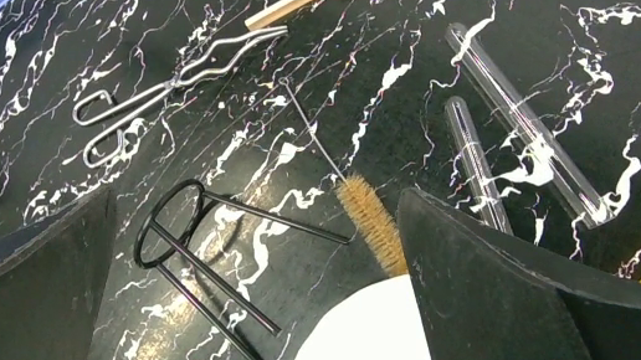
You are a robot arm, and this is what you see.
Operator: If the robot turned its wrist camera as little as possible so that the tong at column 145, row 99 ended up dead centre, would it turn right or left?
Robot: left
Operator: Moving the tong away from the photo's centre by pushing: which side is the pusher on, left or right?
Robot: right
